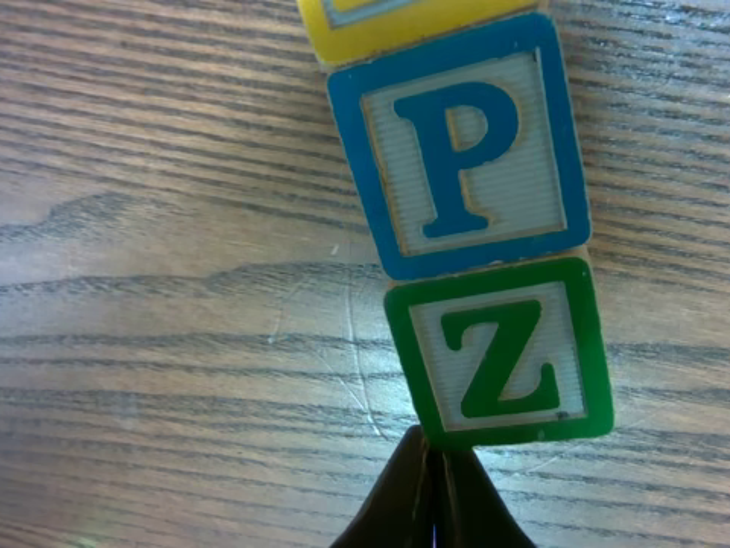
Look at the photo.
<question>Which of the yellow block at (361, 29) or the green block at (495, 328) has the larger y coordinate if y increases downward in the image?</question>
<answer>The green block.</answer>
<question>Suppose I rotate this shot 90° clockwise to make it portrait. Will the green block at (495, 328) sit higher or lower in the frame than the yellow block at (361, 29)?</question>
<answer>Lower.</answer>
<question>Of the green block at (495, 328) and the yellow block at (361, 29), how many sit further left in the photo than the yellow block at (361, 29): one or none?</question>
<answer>None.</answer>
